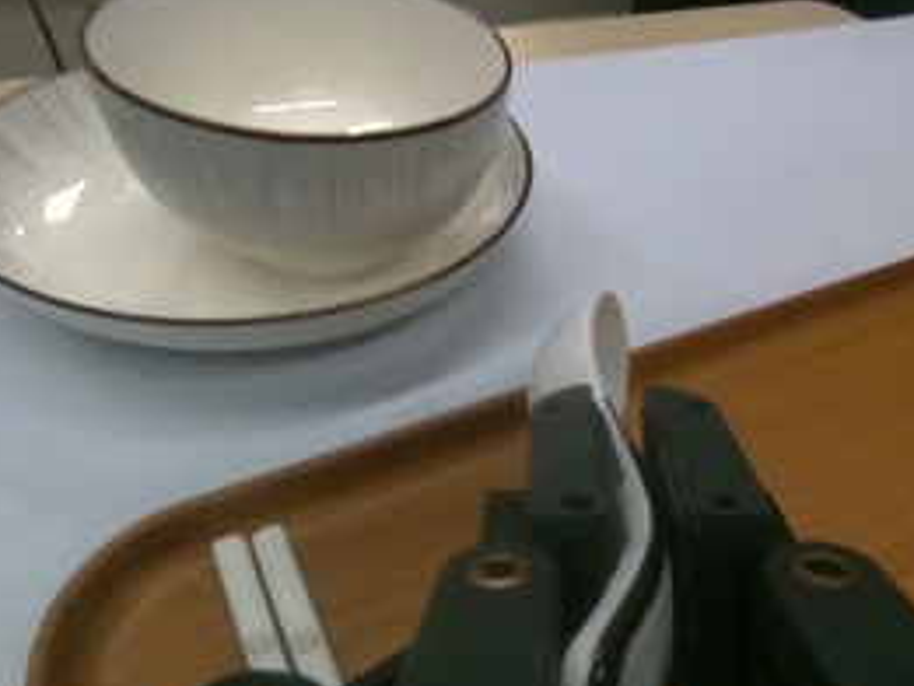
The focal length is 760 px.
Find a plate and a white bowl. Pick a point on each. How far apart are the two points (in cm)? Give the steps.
Plate: at (54, 222), depth ≈ 24.8 cm
White bowl: at (302, 96), depth ≈ 26.0 cm
Difference across the image ≈ 9.1 cm
Depth difference = 26.0 − 24.8 = 1.2 cm
Straight-line distance = √(difference across the image² + depth difference²) = √(9.1² + 1.2²) = 9.2 cm
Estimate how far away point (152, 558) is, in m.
0.166
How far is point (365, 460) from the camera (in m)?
0.187
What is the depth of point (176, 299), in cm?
23.9
